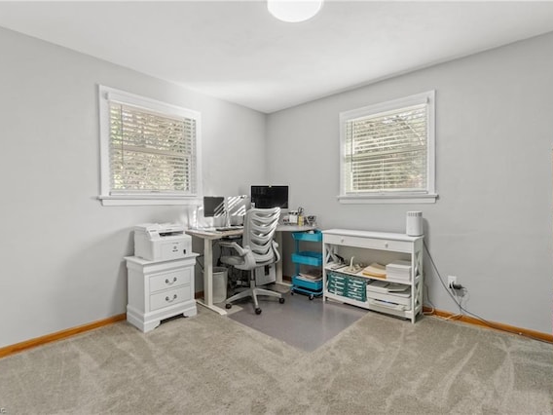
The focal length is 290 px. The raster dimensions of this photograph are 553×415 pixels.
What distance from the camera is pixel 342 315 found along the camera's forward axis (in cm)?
299

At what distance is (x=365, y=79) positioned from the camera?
325cm

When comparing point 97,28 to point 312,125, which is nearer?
point 97,28

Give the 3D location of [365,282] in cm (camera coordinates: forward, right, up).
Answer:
(313, 97, -82)

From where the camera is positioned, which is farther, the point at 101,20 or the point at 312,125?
the point at 312,125

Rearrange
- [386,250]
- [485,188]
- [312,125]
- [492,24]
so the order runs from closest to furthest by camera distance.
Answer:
[492,24] → [485,188] → [386,250] → [312,125]

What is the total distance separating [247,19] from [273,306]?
2743mm

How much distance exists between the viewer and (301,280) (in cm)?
366

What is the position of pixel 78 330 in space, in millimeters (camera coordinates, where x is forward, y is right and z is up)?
(2700, -1805, -1124)

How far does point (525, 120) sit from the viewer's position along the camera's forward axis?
2.43 metres

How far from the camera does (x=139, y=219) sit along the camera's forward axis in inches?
124

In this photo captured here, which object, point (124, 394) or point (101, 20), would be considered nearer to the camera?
point (124, 394)

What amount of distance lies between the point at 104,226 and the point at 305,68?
8.40ft

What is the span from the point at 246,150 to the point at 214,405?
3260 mm

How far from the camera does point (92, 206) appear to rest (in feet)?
9.20

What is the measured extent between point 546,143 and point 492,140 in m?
0.38

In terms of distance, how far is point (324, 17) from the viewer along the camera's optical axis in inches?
85.2

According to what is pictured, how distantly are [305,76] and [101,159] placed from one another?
225cm

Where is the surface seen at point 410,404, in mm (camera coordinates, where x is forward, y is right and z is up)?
(1672, 778, -1145)

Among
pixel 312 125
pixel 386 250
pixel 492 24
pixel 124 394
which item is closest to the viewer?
pixel 124 394

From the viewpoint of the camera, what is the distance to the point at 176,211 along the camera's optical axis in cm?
345

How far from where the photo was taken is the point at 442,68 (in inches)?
113

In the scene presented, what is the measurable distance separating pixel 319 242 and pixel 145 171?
7.52ft
